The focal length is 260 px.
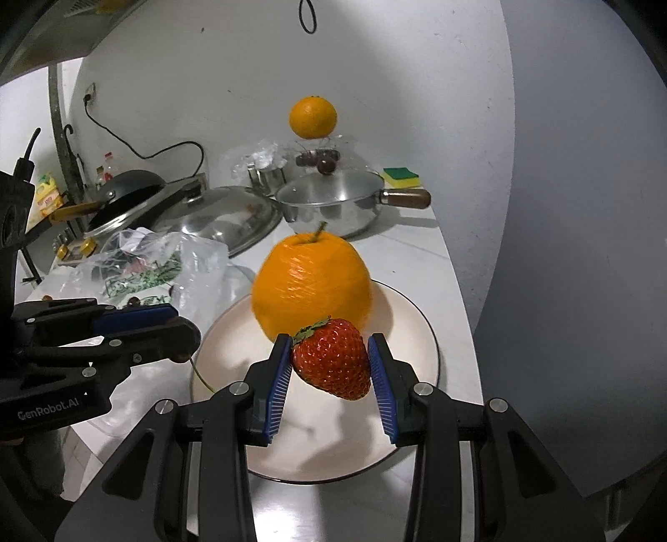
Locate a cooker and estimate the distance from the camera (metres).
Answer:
(125, 192), 0.509 metres

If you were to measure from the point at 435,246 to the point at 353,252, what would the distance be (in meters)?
0.202

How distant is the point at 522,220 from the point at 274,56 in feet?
2.168

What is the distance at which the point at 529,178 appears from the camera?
0.295 metres

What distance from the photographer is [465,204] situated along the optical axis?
60.2cm

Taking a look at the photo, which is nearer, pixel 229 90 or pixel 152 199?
pixel 152 199

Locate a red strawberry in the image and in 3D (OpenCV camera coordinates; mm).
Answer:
(332, 357), at (1, 35, 103)

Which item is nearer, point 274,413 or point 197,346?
point 274,413

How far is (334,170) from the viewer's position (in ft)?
1.186

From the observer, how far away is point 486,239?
643 millimetres

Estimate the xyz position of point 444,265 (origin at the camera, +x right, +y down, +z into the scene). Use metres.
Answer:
(0.141, -0.010, 0.294)

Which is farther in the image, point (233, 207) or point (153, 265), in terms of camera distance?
point (233, 207)

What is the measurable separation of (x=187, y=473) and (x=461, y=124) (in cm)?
70.3

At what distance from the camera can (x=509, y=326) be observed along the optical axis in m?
0.394

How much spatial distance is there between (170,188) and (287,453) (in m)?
0.657

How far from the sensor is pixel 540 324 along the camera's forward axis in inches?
11.30

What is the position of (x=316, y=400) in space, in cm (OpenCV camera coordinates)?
(-0.9, 9.2, 17.1)

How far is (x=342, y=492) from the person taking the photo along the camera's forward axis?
11.8 centimetres

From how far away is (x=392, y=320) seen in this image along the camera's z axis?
214 mm
